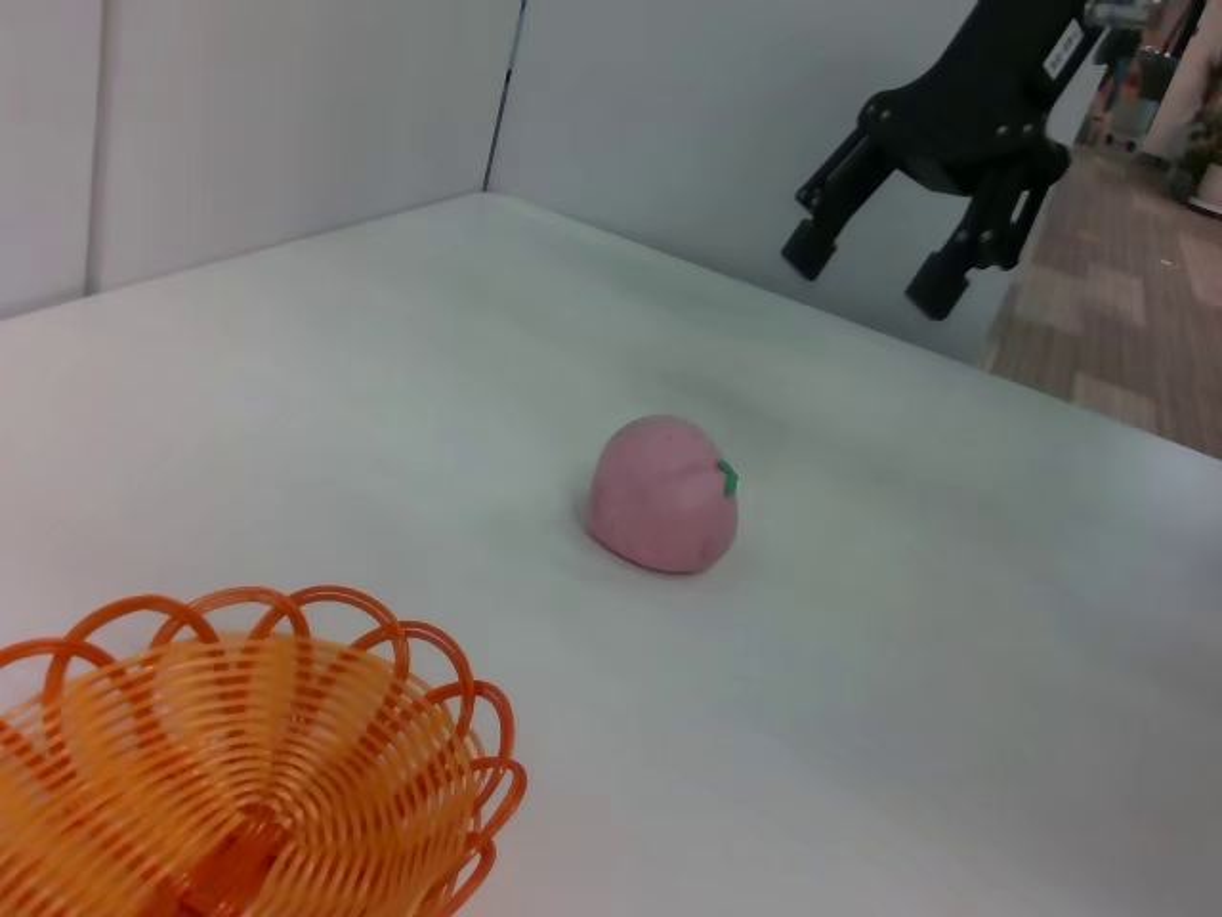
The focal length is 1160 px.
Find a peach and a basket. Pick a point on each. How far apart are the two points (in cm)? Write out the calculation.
Peach: at (663, 497), depth ≈ 43.0 cm
Basket: at (251, 767), depth ≈ 29.6 cm
Gap in the image plane ≈ 12.9 cm
Depth gap = 43.0 - 29.6 = 13.4 cm
Total distance = sqrt(gap in the image plane^2 + depth gap^2) = sqrt(12.9^2 + 13.4^2) = 18.6 cm
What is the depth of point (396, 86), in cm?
70.4
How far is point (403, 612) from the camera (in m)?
0.389
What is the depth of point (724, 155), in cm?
80.5
